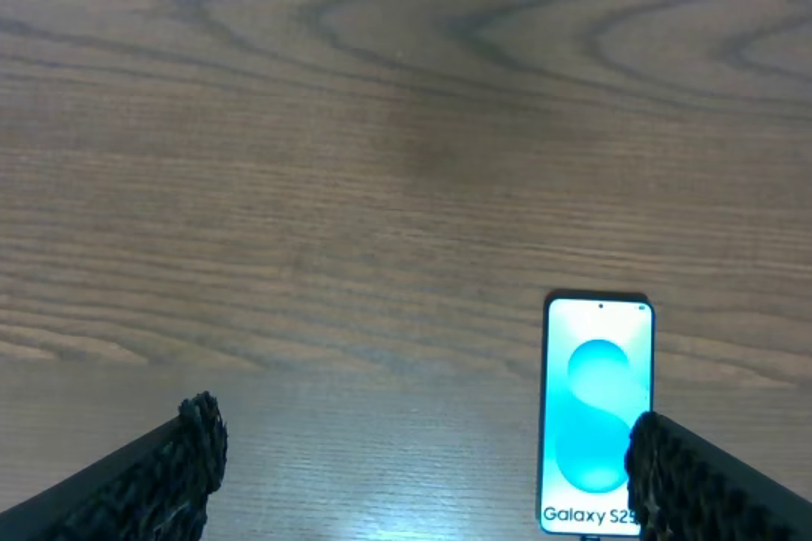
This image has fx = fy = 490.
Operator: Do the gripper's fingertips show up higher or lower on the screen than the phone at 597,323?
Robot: lower
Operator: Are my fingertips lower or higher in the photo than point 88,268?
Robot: lower
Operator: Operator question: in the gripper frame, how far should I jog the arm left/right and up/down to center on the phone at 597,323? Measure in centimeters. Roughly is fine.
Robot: 12 cm right, 11 cm down
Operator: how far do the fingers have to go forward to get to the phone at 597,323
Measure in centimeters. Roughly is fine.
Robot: 21 cm
